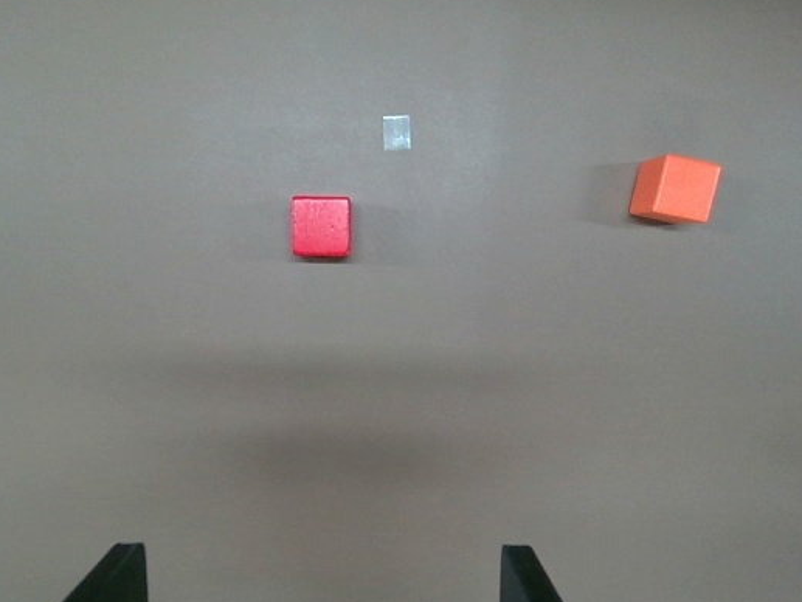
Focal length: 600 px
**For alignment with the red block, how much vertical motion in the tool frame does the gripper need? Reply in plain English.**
About 11.8 cm up.

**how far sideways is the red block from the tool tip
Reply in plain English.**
Roughly 2.5 cm to the left.

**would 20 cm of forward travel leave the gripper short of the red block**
Yes.

